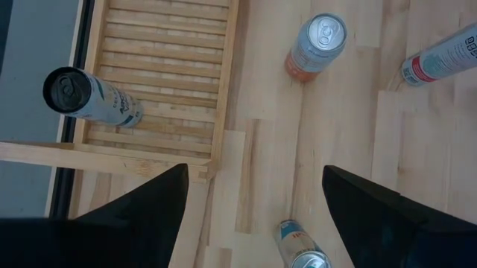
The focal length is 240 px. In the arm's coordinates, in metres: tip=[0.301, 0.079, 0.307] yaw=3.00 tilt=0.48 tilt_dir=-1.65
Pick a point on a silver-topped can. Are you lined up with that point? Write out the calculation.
Silver-topped can: at (320, 42)
Where the gripper would land: (252, 170)
Offset right in the image ≈ 0.090 m
Offset up in the image ≈ 0.169 m
Image right, in the arm's axes = (cos(yaw), sin(yaw)) = (cos(3.00), sin(3.00)) = (-0.990, 0.141)
Image up, in the arm's axes = (-sin(yaw), cos(yaw)) = (-0.141, -0.990)
Move = offset right × image right + offset up × image up = 0.090 × (-0.990, 0.141) + 0.169 × (-0.141, -0.990) = (-0.113, -0.155) m
Target = tip + move = (0.301, 0.079) + (-0.113, -0.155) = (0.188, -0.076) m
Length of the move = √((-0.113)² + (-0.155)²) = 0.192 m
Lined up (within 0.02 m)? 0.192 ≥ 0.02, so no
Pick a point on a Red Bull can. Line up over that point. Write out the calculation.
Red Bull can: at (302, 253)
Where the gripper would land: (252, 170)
Offset right in the image ≈ 0.056 m
Offset up in the image ≈ -0.096 m
Image right, in the arm's axes = (cos(yaw), sin(yaw)) = (cos(3.00), sin(3.00)) = (-0.990, 0.141)
Image up, in the arm's axes = (-sin(yaw), cos(yaw)) = (-0.141, -0.990)
Move = offset right × image right + offset up × image up = 0.056 × (-0.990, 0.141) + (-0.096) × (-0.141, -0.990) = (-0.042, 0.103) m
Target = tip + move = (0.301, 0.079) + (-0.042, 0.103) = (0.259, 0.182) m
Length of the move = √((-0.042)² + 0.103²) = 0.111 m
Lined up before moving (within 0.02 m)? 0.111 ≥ 0.02, so no
